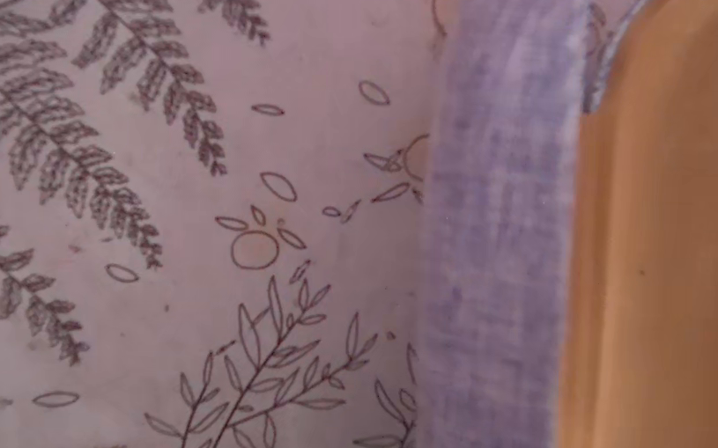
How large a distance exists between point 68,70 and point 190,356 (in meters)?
0.048

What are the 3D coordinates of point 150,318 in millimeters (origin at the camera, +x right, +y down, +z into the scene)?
(-36, 15, 97)

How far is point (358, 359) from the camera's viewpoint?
0.110m

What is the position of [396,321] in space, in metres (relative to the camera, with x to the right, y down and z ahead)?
(0.006, 0.017, 0.111)

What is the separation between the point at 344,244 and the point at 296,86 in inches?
1.06

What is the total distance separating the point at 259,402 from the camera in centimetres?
10.6

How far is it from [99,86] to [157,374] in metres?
0.046

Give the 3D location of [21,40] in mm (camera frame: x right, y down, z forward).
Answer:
(-51, -26, 84)

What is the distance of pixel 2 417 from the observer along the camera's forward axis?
93 mm

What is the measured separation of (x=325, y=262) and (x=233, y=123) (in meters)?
0.028

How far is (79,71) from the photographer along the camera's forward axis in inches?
3.42

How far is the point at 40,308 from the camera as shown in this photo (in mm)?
92

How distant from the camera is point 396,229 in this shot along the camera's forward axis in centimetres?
10.7

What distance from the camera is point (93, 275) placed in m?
0.093

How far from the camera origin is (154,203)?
94mm

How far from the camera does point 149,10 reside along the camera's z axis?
0.088m

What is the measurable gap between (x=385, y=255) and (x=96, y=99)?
55 millimetres

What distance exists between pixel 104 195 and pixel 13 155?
0.57 inches
